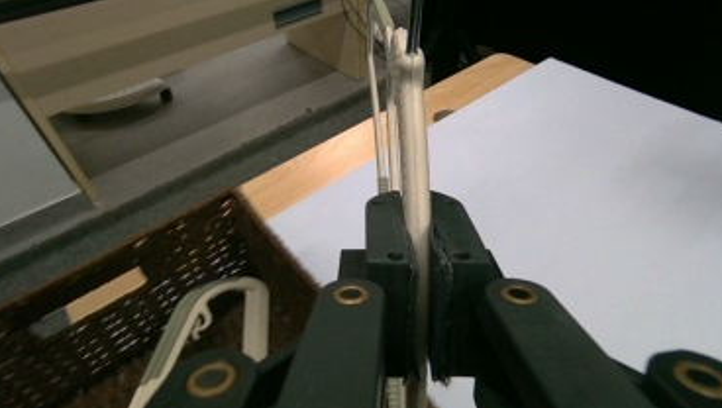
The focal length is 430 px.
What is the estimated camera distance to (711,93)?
0.978 meters

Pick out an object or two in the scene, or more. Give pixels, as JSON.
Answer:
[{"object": "hanger", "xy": [256, 318]}]

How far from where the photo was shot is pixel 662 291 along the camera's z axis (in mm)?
404

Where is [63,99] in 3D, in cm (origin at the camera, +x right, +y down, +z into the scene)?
(-85.4, -30.2, 122.6)

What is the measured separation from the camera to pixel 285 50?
6.967ft

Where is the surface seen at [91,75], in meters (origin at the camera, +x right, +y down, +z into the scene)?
(-0.784, -0.374, 1.240)

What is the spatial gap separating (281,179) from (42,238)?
44.64 inches

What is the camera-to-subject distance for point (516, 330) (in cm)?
6.3

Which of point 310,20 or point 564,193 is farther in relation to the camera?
point 310,20

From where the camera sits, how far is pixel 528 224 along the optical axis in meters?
0.472

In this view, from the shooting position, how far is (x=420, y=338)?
0.088 meters

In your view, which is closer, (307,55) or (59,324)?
(59,324)

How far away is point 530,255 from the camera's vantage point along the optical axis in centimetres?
44.0

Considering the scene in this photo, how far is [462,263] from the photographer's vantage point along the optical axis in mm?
79

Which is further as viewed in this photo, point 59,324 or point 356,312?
point 59,324

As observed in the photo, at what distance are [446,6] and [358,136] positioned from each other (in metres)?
1.105

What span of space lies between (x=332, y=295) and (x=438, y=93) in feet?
2.209

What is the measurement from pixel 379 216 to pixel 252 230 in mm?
266
